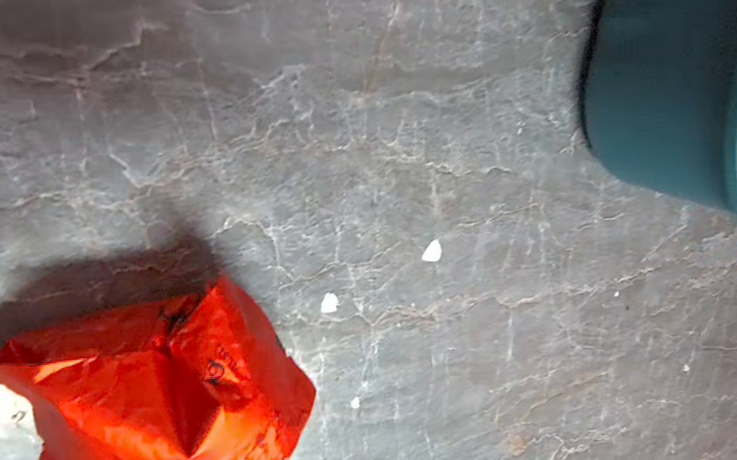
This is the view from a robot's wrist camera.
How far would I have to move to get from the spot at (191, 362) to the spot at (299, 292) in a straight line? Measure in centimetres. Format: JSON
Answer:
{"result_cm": 6.1}
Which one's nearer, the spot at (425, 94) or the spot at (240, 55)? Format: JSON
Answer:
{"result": "spot at (240, 55)"}
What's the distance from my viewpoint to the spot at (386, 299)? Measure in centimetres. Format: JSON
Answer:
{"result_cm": 21.6}
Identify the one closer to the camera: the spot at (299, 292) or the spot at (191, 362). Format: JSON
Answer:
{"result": "spot at (191, 362)"}
